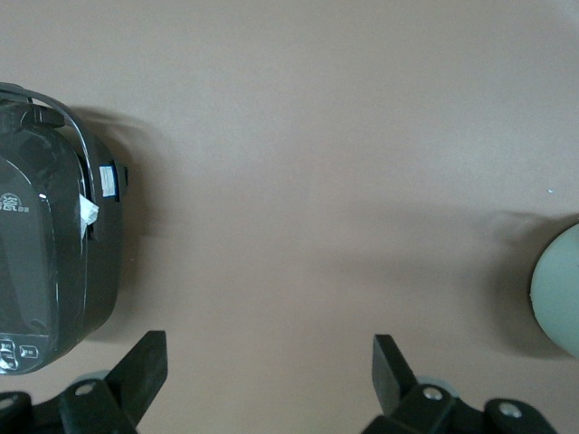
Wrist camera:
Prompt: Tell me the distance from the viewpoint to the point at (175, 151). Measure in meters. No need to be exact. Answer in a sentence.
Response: It's about 0.59 meters away.

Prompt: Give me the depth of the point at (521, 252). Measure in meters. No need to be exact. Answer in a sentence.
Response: The point at (521, 252) sits about 0.60 meters away.

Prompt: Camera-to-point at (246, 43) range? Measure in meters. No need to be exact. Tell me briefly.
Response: Maybe 0.56 meters.

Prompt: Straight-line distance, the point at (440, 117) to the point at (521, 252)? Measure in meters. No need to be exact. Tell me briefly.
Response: About 0.27 meters apart.

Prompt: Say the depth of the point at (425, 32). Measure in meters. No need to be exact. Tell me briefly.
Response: Roughly 0.55 meters.

